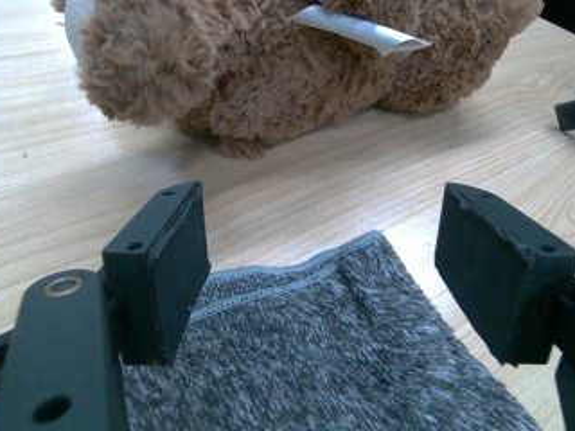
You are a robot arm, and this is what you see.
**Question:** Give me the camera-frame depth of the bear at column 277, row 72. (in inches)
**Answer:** It's about 8.9 in away.

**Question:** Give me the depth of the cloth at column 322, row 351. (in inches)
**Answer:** It's about 6.7 in away.

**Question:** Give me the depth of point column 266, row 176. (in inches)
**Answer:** It's about 10.0 in away.

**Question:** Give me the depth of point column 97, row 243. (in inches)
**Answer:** It's about 8.1 in away.

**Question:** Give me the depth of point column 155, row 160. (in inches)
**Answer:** It's about 9.9 in away.

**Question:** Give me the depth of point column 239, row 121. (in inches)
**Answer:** It's about 9.4 in away.

